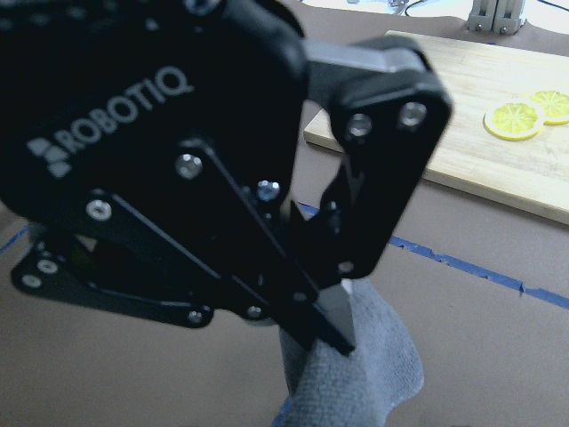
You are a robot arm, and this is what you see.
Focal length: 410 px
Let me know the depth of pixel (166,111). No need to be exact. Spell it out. nine centimetres
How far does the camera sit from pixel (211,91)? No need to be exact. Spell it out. nine centimetres
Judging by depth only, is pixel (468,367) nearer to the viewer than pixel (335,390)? nope
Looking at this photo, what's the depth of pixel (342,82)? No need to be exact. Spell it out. ten centimetres
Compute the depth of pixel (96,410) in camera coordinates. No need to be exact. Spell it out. thirty-five centimetres
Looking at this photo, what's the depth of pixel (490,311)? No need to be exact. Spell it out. thirty-four centimetres
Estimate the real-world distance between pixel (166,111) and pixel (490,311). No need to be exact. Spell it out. thirty-three centimetres
